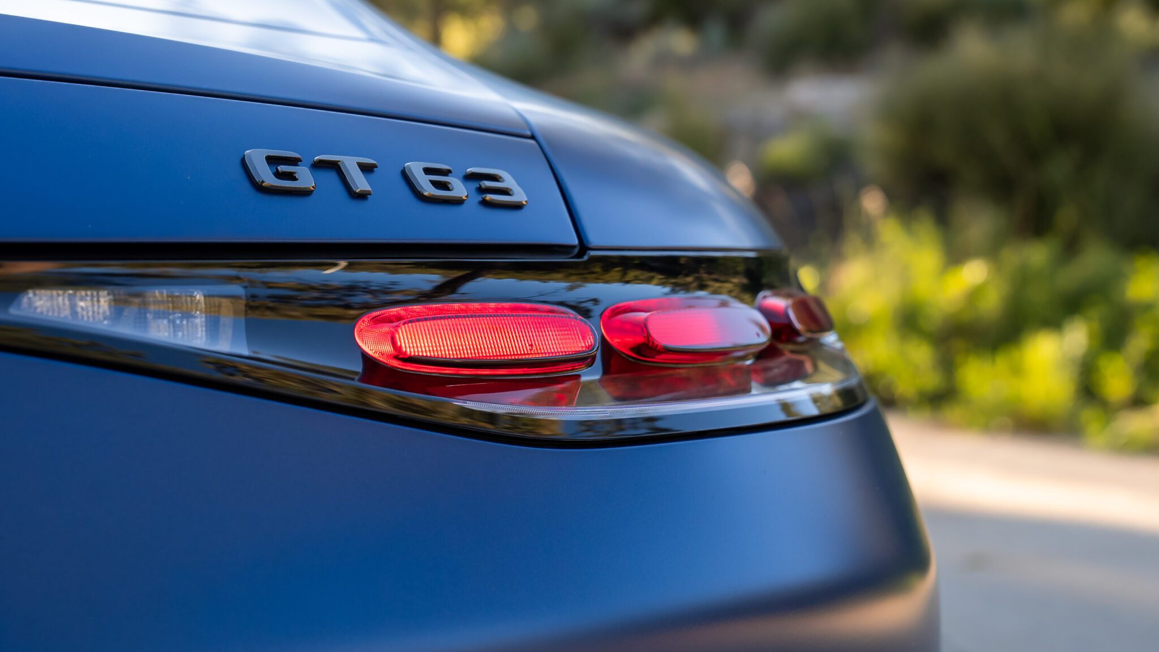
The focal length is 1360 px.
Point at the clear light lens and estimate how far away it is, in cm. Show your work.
Location: (146, 312)
Opposite edges: (14, 303), (244, 321)
Size in the image = √((244 - 14)² + (321 - 303)²) = 231 px
Real size ≈ 10.6 cm
Distance from the camera = focal length × real size / size in the image = 1360 × 10.6 / 231 = 62.4 cm
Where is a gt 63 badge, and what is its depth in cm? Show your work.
Location: (356, 182)
Opposite edges: (247, 166), (523, 192)
Size in the image = √((523 - 247)² + (192 - 166)²) = 277 px
Real size ≈ 14.1 cm
Distance from the camera = focal length × real size / size in the image = 1360 × 14.1 / 277 = 69.2 cm
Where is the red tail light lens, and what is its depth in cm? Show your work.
Location: (477, 338)
Opposite edges: (355, 335), (593, 342)
Size in the image = √((593 - 355)² + (342 - 335)²) = 238 px
Real size ≈ 12.1 cm
Distance from the camera = focal length × real size / size in the image = 1360 × 12.1 / 238 = 69.1 cm
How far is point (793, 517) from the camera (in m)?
0.719
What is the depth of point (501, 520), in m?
0.655
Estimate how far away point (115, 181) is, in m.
0.631
